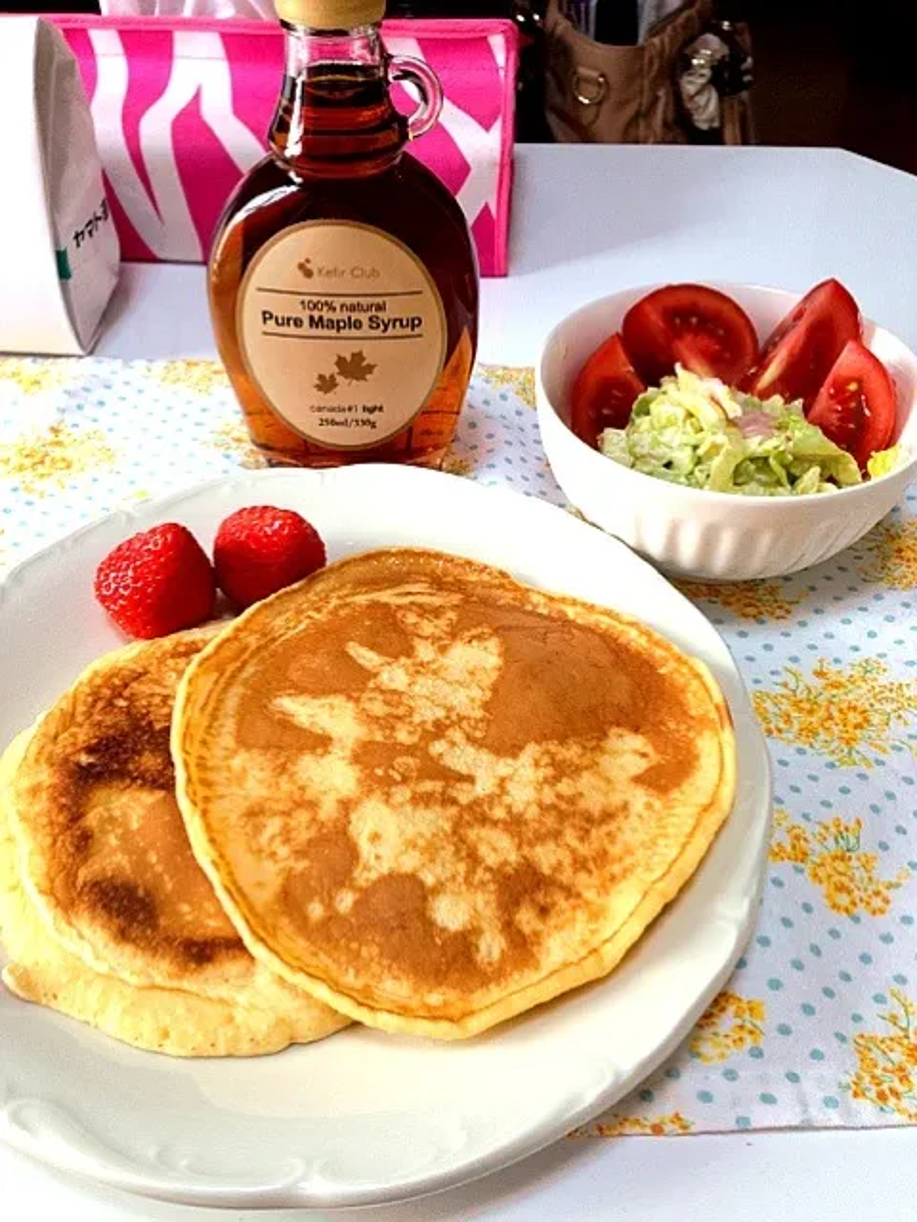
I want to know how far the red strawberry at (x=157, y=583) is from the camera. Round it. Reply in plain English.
I'd say 0.53 m.
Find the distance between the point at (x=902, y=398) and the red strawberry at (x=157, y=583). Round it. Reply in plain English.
~0.25 m
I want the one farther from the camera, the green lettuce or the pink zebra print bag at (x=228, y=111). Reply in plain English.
The pink zebra print bag is more distant.
